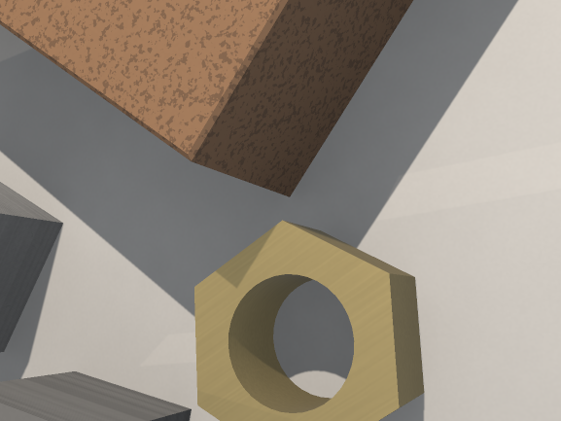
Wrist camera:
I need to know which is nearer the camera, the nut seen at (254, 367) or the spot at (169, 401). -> The nut seen at (254, 367), by the look of it.
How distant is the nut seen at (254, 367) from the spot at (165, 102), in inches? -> My estimate is 2.1 inches.
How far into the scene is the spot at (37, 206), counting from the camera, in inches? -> The spot at (37, 206) sits about 6.8 inches away.
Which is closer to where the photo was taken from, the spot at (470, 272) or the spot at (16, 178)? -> The spot at (470, 272) is the nearer one.
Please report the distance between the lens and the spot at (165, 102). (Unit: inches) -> Its depth is about 4.3 inches.
